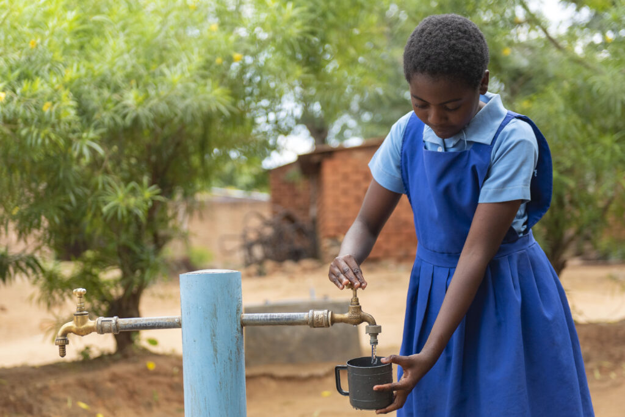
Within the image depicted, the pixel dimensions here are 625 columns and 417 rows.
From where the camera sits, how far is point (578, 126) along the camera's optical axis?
399 centimetres

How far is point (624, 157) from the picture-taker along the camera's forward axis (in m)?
3.78

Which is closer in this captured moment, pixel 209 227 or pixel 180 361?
pixel 180 361

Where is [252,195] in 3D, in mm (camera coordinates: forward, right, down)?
(22453, -2259, -498)

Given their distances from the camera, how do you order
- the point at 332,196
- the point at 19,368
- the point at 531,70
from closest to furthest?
1. the point at 19,368
2. the point at 531,70
3. the point at 332,196

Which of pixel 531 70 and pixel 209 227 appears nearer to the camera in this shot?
pixel 531 70

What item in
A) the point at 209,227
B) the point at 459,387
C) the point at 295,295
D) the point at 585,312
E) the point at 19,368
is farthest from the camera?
the point at 209,227

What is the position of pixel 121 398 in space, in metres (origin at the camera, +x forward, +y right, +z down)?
(3.64, -1.18, 1.17)

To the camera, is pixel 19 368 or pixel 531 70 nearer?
pixel 19 368

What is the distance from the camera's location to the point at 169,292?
31.0 ft

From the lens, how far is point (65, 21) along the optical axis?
2979 mm

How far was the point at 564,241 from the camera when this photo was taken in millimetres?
4613

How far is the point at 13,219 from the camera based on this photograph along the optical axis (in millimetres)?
3314

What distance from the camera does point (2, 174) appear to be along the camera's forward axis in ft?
10.5

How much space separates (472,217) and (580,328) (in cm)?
373

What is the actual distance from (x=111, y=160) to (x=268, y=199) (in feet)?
56.4

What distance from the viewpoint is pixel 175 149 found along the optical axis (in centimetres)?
414

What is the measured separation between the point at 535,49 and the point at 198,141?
3167 millimetres

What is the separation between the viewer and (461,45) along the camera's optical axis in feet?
4.17

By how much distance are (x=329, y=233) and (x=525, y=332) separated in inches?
372

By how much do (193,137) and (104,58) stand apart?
3.03ft

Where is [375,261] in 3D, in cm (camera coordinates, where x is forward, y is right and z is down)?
(1086, 115, 98)

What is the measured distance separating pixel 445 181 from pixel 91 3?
2.95m
